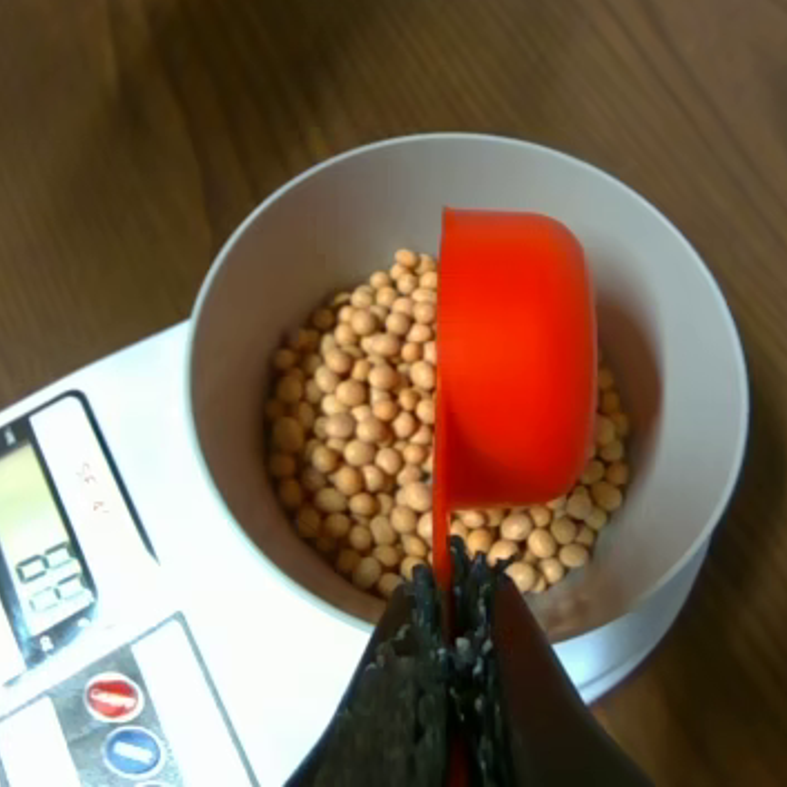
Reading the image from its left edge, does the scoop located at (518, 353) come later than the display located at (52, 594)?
yes

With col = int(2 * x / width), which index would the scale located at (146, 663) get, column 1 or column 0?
column 0

